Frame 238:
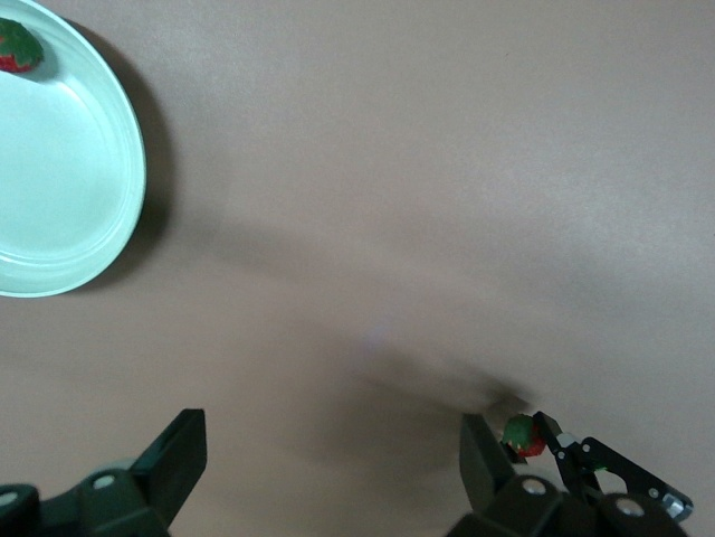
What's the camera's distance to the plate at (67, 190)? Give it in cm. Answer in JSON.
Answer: {"answer_cm": 30.9}
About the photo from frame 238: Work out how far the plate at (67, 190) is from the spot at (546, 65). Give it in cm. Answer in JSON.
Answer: {"answer_cm": 34.6}
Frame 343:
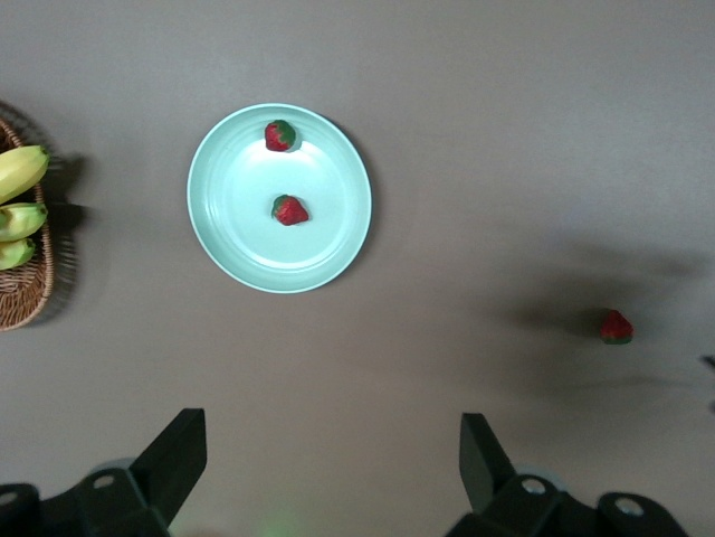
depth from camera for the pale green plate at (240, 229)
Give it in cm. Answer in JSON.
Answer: {"answer_cm": 48.8}
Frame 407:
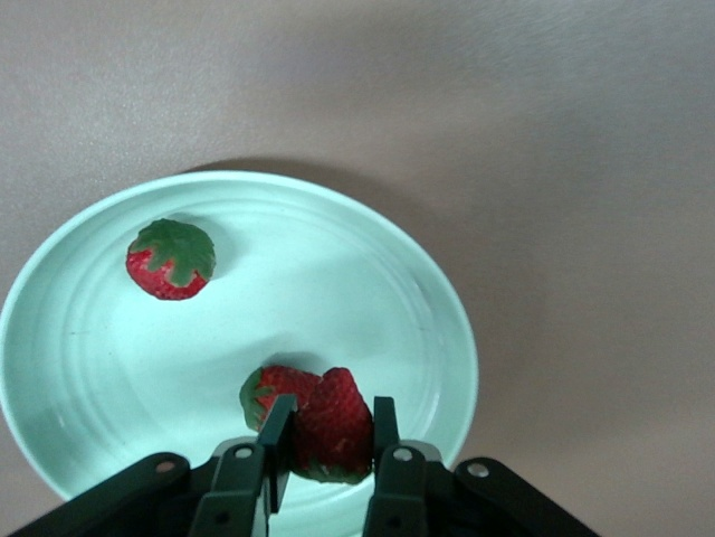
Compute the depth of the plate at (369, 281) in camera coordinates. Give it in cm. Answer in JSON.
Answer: {"answer_cm": 19.0}
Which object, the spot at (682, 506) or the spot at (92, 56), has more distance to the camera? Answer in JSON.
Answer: {"answer": "spot at (682, 506)"}
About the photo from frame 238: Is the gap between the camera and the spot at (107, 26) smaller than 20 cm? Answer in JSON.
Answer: {"answer": false}
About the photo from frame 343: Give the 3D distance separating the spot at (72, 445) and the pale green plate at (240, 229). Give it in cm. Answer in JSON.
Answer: {"answer_cm": 42.1}
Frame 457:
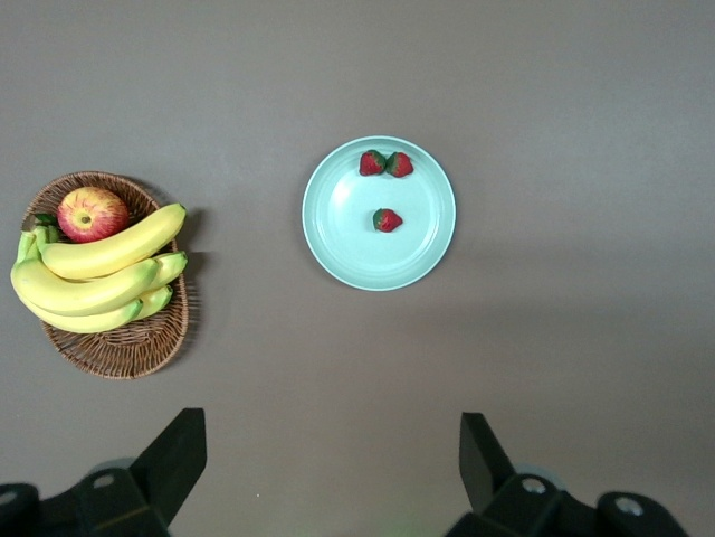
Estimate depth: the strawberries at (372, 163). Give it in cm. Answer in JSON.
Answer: {"answer_cm": 54.2}
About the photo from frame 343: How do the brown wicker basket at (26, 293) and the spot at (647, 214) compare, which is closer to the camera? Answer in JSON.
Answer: {"answer": "spot at (647, 214)"}
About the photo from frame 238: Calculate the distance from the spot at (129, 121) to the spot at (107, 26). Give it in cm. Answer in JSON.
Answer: {"answer_cm": 6.5}
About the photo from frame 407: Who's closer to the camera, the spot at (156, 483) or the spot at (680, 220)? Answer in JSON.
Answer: {"answer": "spot at (156, 483)"}
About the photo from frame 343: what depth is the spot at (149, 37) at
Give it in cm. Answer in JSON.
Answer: {"answer_cm": 44.5}
